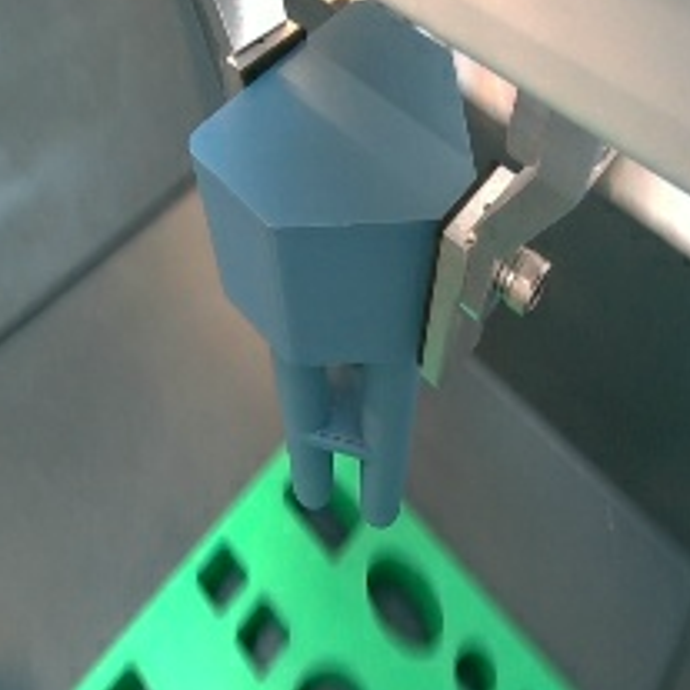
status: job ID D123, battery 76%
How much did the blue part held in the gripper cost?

The photo can't show that.

hey which is further back, pixel <355, 561> or pixel <31, 231>
Answer in a sentence.

Between pixel <355, 561> and pixel <31, 231>, the greater distance from the camera belongs to pixel <31, 231>.

Check which of pixel <405, 428> and pixel <581, 545> is farther from the camera. Answer in a sentence.

Of pixel <405, 428> and pixel <581, 545>, the more distant from the viewpoint is pixel <581, 545>.

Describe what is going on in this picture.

A metal gripper is holding a blue, angular part with two rounded prongs pointing down. Below it is a bright green board with square and round holes, set against dark grey surfaces.

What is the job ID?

D123

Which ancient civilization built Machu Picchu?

The Inca

Estimate the distance between the camera and the green block at <198, 685>. Answer in a sentence.

The distance between the lens and the green block at <198, 685> is 11.9 in.

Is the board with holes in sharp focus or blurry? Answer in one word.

Blurry

Depth order question: does pixel <251, 545> come after pixel <248, 125> going away from the camera? Answer yes or no.

yes

